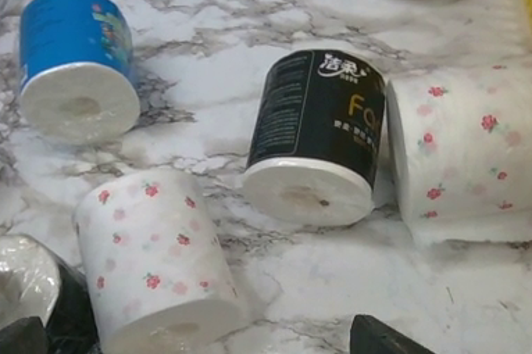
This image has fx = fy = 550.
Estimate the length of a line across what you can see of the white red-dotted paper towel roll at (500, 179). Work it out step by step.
Physical size ≈ 12.3 cm
Endpoints: (484, 66), (510, 241)
Size in pixels = √((510 − 484)² + (241 − 66)²) = 177 px
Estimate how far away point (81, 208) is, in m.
0.422
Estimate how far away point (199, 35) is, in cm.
58.7
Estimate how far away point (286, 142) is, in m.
0.387
